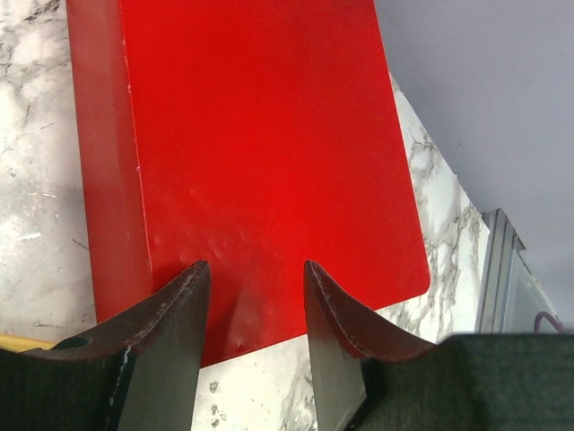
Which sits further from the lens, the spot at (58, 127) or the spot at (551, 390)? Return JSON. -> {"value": "spot at (58, 127)"}
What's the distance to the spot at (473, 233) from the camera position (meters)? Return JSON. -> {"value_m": 0.503}
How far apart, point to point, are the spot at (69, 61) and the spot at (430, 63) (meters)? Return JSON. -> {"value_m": 0.390}
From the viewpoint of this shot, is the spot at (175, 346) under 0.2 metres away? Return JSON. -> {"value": true}
